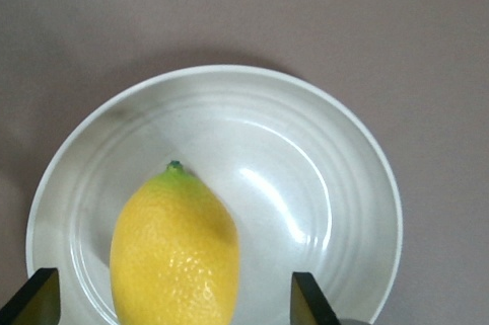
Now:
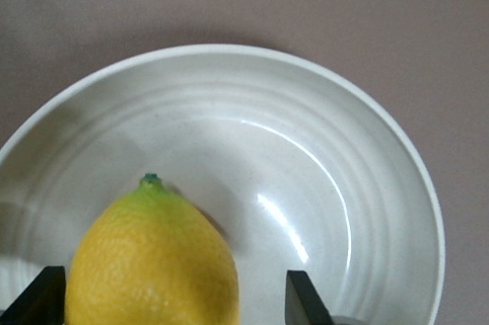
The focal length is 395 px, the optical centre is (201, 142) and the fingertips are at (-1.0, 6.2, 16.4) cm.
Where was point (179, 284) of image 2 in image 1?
[196, 240]
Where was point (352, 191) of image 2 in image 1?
[333, 179]
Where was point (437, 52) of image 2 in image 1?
[405, 70]
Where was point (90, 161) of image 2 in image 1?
[127, 150]
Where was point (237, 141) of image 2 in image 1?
[241, 137]
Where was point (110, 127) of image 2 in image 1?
[143, 124]
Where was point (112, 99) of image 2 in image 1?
[145, 104]
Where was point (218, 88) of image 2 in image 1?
[227, 96]
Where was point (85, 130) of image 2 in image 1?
[124, 127]
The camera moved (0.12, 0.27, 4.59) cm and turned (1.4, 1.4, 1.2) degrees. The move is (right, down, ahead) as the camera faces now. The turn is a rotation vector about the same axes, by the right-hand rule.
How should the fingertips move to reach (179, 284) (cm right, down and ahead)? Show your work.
Match in image 1: (196, 240)
Lens distortion: small
With the camera's turn undone = (196, 240) rotated by (-1.4, -1.4, -1.2) degrees = (188, 251)
Disparity in y = 251 - 284 = -33 px
Pixels from centre = 251 - 142 = 109 px
Depth = (focal length * move down - pixels from centre * move ahead) / disparity = (395 * 0.27 - 109 * 4.59) / (-33) = (106.65 - 500.31) / (-33) = -393.66 / (-33) = 11.9 cm
Right of the camera = (x - centre x) * depth / focal length = (179 - 201) * 11.9 / 395 = -0.7 cm
Down from the camera = (y - centre y) * depth / focal length = (284 - 142) * 11.9 / 395 = 4.3 cm
Offset = (right, down, depth) - fingertips = (-0.7, 4.3, 11.9) - (-1.0, 6.2, 16.4) = (0.3, -1.9, -4.5) cm
Between the fingers? no
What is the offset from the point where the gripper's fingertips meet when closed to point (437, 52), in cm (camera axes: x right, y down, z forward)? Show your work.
Match in image 1: (405, 70)
Lens distortion: small
With the camera's turn undone = (405, 70) rotated by (-1.4, -1.4, -1.2) degrees = (391, 77)
Disparity in x = 391 - 437 = -46 px
Pixels from centre = 391 - 201 = 190 px
Depth = (focal length * move right - pixels from centre * move ahead) / disparity = (395 * 0.12 - 190 * 4.59) / (-46) = (47.4 - 872.1) / (-46) = -824.7 / (-46) = 17.9 cm
Right of the camera ≈ 10.9 cm
Down from the camera ≈ -4.1 cm
Offset = (right, down, depth) - fingertips = (10.9, -4.1, 17.9) - (-1.0, 6.2, 16.4) = (11.9, -10.3, 1.5) cm
Between the fingers? no
